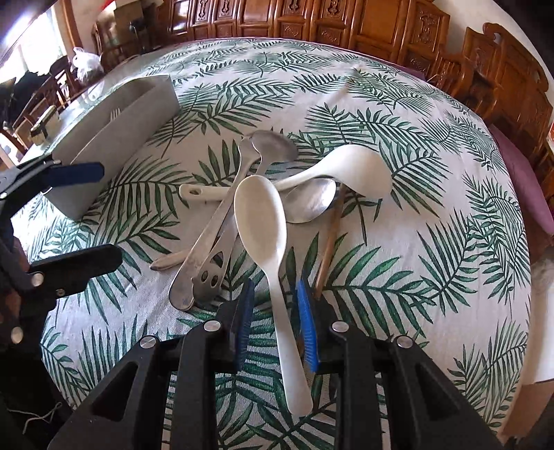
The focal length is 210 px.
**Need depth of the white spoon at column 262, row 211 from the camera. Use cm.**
13.9 centimetres

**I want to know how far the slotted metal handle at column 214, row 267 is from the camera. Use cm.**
13.3 centimetres

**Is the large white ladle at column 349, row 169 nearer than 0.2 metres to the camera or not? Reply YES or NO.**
YES

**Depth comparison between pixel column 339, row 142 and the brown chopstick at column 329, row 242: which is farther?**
pixel column 339, row 142

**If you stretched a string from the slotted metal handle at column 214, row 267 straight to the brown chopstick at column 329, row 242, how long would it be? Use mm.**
78 millimetres

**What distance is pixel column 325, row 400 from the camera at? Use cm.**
9.6 centimetres

